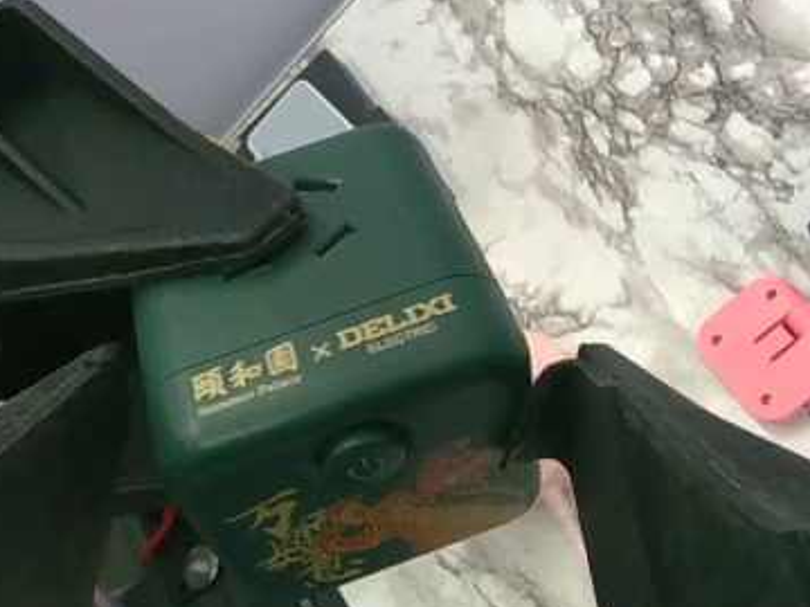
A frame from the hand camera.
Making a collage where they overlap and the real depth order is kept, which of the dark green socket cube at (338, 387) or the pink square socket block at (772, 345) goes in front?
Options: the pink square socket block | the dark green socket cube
the dark green socket cube
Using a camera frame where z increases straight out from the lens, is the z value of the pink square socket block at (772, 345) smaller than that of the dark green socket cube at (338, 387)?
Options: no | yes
no
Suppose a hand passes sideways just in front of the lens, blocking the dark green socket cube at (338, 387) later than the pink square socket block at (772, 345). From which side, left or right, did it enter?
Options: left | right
right
